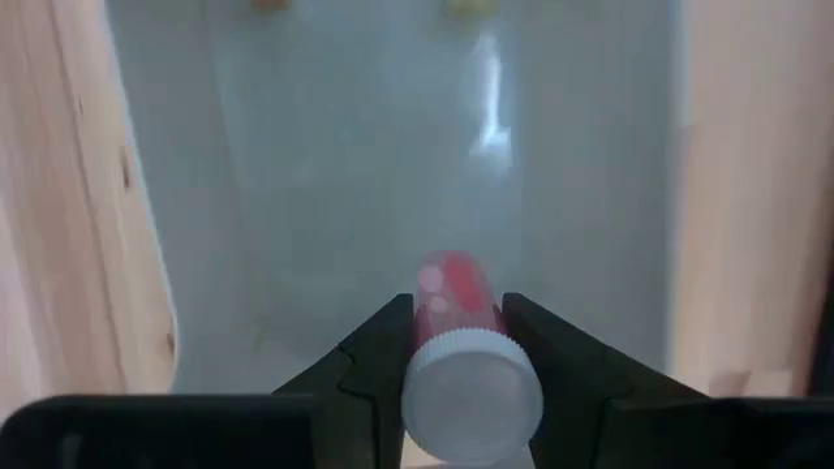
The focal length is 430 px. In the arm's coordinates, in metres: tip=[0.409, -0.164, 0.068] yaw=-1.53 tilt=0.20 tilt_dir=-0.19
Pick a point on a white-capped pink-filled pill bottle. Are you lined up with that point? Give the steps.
White-capped pink-filled pill bottle: pixel (459, 358)
Going straight down, the gripper lands at: (458, 308)
Offset right in the image ≈ -0.005 m
Offset up in the image ≈ 0.004 m
Image right, in the arm's axes = (cos(yaw), sin(yaw)) = (cos(-1.53), sin(-1.53)) = (0.041, -0.999)
Image up, in the arm's axes = (-sin(yaw), cos(yaw)) = (0.999, 0.041)
Move = offset right · image right + offset up · image up = -0.005 · (0.041, -0.999) + 0.004 · (0.999, 0.041) = (0.004, 0.005) m
Goal = tip + move = (0.409, -0.164) + (0.004, 0.005) = (0.413, -0.159) m
Length of the move = √(0.004² + 0.005²) = 0.006 m
Lined up (within 0.02 m)? 0.006 < 0.02, so yes
